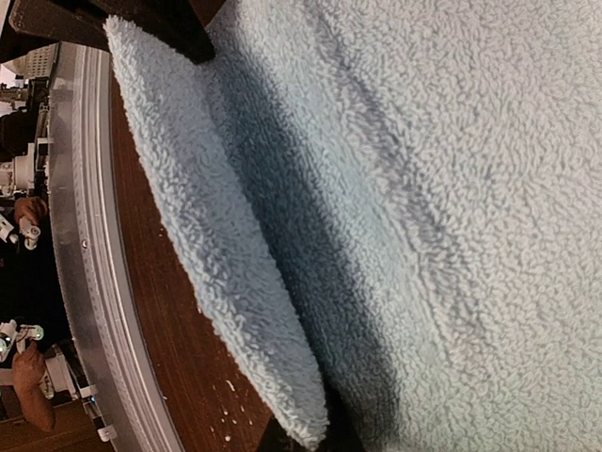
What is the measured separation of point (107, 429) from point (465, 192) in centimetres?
76.8

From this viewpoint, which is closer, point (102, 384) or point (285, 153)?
point (285, 153)

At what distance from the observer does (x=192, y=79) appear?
9.1 centimetres

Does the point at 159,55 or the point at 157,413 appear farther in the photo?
the point at 157,413

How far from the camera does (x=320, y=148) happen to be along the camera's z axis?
7.3 centimetres

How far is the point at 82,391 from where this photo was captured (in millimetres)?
540

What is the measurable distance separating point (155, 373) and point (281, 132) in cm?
21.5

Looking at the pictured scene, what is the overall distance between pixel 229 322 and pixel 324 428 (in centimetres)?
3.3

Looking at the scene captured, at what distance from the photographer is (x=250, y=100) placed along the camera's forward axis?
0.091 meters

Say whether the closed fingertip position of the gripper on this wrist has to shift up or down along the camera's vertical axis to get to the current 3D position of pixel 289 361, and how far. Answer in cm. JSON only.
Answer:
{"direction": "up", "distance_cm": 2.4}

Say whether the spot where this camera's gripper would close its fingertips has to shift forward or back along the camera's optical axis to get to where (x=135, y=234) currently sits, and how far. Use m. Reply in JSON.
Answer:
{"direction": "forward", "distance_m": 0.097}

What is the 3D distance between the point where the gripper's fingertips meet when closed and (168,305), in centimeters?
11.0

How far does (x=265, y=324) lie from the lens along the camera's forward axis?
0.221 feet

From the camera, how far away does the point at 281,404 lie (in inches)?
2.45

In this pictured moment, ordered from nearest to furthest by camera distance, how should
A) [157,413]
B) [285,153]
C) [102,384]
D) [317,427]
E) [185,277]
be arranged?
[317,427] < [285,153] < [185,277] < [157,413] < [102,384]

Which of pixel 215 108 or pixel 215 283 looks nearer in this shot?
pixel 215 283

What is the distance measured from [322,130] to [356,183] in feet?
0.052

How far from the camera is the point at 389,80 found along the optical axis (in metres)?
0.061

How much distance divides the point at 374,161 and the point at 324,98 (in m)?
0.020

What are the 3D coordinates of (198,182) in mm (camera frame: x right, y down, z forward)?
(-26, -10, 74)

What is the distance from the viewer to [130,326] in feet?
0.769

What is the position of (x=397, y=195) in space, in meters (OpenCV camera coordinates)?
(0.018, -0.006, 0.062)

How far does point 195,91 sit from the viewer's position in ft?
0.293

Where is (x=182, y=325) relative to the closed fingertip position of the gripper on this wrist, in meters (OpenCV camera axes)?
(-0.068, 0.000, 0.067)

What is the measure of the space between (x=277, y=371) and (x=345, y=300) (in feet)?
0.074

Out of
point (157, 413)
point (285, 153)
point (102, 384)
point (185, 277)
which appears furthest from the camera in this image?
point (102, 384)

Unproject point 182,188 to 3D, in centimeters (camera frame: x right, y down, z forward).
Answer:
(-2.8, -0.8, 7.0)
